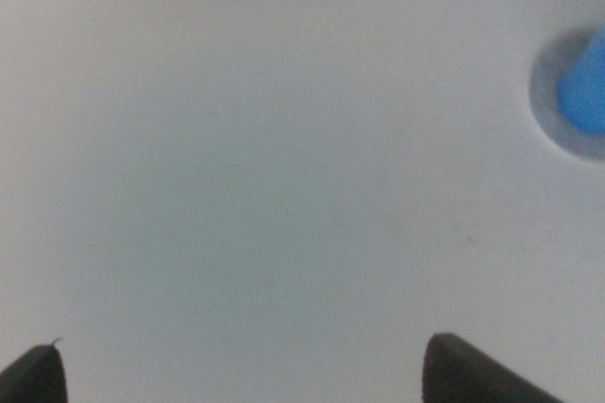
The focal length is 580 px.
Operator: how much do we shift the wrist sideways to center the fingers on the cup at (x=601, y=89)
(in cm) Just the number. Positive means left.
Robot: -21.9
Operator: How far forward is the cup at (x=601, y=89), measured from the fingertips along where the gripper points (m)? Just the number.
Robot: 0.252
